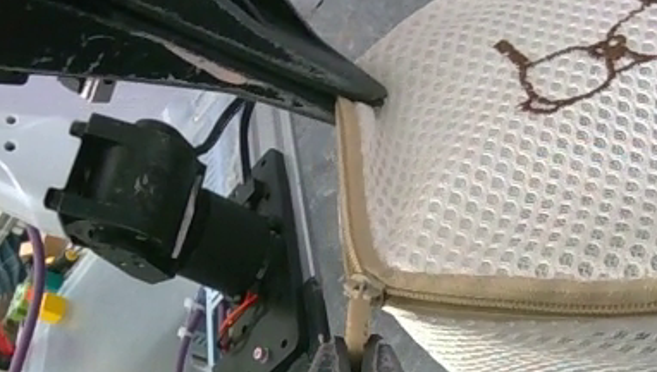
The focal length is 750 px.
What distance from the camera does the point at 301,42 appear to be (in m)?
0.22

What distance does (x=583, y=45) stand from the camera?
194 millimetres

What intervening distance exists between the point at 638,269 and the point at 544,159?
38mm

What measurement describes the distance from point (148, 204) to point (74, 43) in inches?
10.38

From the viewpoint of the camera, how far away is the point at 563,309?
144 mm

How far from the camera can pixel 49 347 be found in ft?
2.89

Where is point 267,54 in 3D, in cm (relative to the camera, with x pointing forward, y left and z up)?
(20.5, 1.6, 3.5)

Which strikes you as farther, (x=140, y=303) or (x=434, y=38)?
(x=140, y=303)

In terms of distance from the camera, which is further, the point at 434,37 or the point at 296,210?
the point at 296,210

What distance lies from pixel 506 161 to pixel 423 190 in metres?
0.02

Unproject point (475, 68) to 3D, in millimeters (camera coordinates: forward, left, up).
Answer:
(210, -41, 32)

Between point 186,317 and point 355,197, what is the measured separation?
45.3cm

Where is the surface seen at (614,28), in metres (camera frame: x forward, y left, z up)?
(0.193, -0.074, 0.040)

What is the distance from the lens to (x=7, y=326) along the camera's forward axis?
3.281 ft

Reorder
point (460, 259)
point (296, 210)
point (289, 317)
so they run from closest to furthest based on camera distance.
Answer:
1. point (460, 259)
2. point (289, 317)
3. point (296, 210)

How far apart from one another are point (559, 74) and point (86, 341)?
69.5cm

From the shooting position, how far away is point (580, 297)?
0.470 ft

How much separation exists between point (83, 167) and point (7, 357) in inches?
24.41

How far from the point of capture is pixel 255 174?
603 mm

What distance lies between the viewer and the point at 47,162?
17.55 inches

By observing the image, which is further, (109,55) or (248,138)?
(248,138)

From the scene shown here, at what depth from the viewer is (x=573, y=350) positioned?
0.507 feet

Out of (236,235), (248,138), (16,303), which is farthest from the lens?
(16,303)
